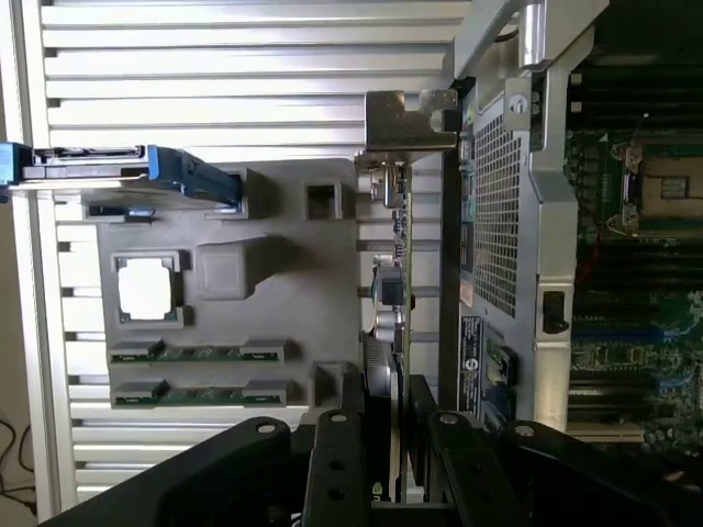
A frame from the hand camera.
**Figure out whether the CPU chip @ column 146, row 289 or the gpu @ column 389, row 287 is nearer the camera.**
The gpu

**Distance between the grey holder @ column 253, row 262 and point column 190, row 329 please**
About 16.4 cm

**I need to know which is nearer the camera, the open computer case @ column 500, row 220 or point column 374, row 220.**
The open computer case @ column 500, row 220

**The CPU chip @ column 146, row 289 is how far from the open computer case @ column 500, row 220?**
About 27.4 cm

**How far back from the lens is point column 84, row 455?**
About 39.1 cm

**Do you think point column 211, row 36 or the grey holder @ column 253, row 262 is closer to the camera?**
The grey holder @ column 253, row 262

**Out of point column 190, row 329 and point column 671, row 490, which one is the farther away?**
Point column 190, row 329

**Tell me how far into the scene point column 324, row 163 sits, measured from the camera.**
About 35.4 cm

